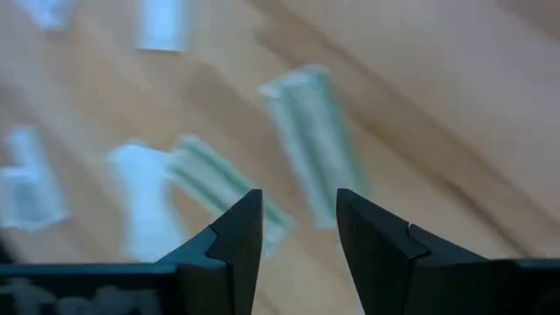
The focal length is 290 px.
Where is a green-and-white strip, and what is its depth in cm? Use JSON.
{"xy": [304, 104], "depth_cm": 16.2}
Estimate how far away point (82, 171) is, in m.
0.230
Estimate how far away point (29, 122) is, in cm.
24.3
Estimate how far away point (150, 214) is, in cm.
21.2
